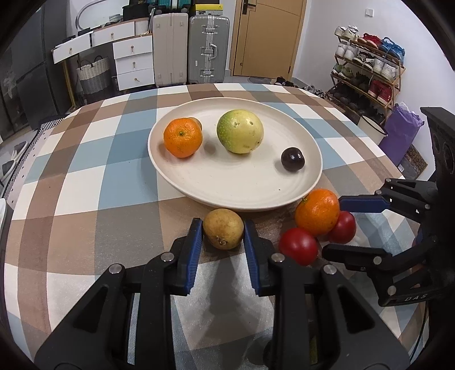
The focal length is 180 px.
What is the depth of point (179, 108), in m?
0.25
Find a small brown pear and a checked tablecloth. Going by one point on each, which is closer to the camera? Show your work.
Small brown pear: pixel (224, 228), depth ≈ 11.6 cm
Checked tablecloth: pixel (85, 176), depth ≈ 18.3 cm
Compare the depths: 11.6 < 18.3
Closer: small brown pear
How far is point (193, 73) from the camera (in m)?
1.80
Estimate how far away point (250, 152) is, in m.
0.23
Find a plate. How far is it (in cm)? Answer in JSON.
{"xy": [171, 182], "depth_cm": 15.1}
